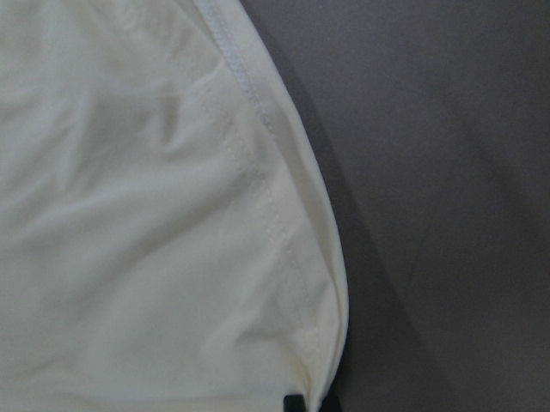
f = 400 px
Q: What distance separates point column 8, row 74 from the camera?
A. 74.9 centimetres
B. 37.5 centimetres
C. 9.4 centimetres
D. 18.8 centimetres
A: D.
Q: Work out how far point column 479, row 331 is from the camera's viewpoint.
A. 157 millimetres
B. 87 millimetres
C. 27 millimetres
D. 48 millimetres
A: A.
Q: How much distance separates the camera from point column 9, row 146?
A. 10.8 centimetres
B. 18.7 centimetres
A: B.
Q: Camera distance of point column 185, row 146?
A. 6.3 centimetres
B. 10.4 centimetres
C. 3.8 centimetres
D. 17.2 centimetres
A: D.
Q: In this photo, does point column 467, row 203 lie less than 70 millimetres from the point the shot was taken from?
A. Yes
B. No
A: B.
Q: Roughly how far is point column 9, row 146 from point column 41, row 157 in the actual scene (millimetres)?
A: 18 millimetres
